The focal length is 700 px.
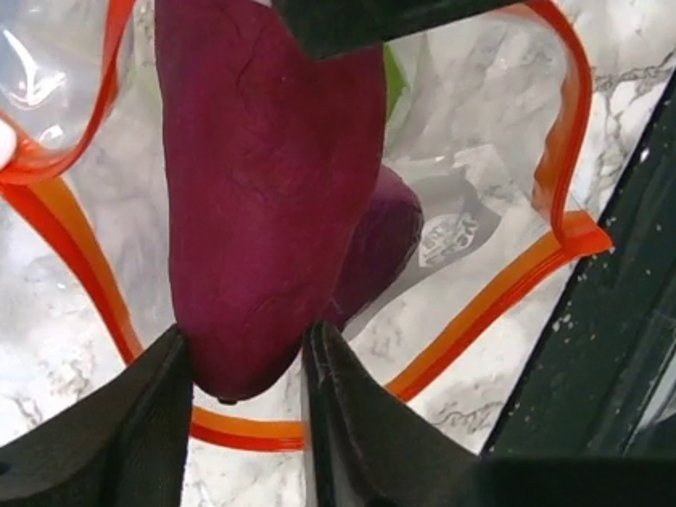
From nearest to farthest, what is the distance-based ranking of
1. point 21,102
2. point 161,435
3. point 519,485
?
point 519,485, point 161,435, point 21,102

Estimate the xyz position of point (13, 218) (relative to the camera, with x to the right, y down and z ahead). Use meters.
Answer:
(-0.151, -0.016, 0.312)

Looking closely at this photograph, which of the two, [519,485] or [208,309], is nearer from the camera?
[519,485]

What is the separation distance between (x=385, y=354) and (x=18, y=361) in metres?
0.17

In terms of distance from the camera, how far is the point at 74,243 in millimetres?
139

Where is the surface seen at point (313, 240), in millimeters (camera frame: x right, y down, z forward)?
(-5, -2, 129)

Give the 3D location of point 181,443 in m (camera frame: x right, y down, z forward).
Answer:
(-0.028, 0.033, 0.120)

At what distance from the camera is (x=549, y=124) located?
0.34 metres

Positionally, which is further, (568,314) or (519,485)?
(568,314)

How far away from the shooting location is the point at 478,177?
13.31 inches

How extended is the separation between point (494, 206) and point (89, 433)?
280 mm

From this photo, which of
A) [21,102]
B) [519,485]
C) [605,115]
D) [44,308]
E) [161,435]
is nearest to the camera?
[519,485]

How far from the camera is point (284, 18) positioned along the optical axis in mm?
85

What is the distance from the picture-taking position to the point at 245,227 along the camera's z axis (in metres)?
0.12

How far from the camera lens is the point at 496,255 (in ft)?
1.13

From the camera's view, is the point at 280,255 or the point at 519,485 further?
the point at 280,255

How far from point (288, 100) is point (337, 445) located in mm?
61

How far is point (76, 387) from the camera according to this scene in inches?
12.73

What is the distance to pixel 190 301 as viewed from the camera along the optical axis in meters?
0.13

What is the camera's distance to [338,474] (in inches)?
2.81

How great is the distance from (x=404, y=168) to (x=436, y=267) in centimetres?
5.0

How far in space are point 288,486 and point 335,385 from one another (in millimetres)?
257

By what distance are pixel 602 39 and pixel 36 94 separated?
28.9 cm
